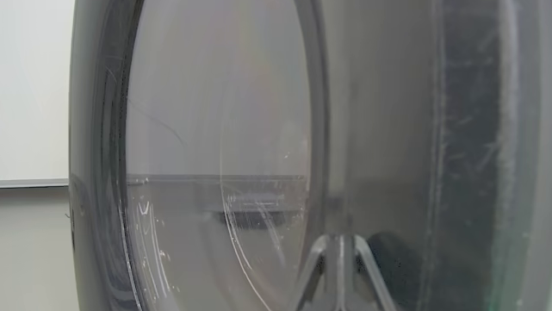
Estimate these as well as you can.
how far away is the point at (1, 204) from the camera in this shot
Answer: ~1.023 m
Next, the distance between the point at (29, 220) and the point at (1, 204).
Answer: ~0.066 m
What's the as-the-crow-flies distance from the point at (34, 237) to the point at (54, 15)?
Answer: ~0.478 m
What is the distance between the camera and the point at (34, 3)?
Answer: ~0.953 m
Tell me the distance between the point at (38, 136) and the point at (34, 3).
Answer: ~0.263 m
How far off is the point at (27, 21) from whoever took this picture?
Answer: ~0.954 m
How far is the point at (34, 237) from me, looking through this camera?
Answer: ~1.013 m
